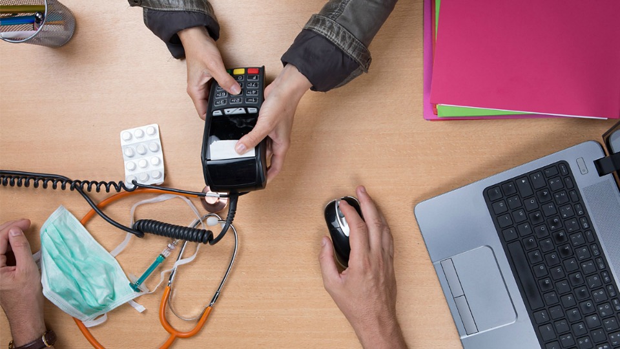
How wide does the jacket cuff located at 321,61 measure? around 8.9 cm
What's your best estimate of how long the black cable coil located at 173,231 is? around 10.8 cm
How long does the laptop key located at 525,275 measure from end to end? around 8.6 cm
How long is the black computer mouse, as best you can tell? around 9.3 cm
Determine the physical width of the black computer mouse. around 4.9 cm
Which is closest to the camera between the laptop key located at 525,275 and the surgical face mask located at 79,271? the laptop key
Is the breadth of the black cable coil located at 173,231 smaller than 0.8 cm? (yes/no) no
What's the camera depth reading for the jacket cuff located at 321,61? around 73.1 cm
